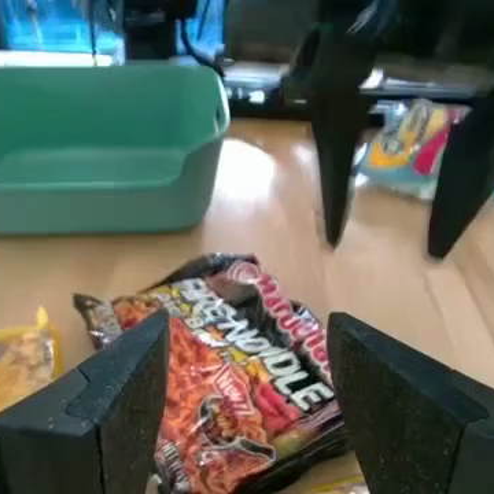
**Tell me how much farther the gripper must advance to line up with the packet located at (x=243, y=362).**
8.7 centimeters in the pointing direction.

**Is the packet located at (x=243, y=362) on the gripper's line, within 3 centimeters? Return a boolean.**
false

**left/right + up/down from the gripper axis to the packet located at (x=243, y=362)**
You'd move 0.8 centimeters to the right and 6.9 centimeters down.

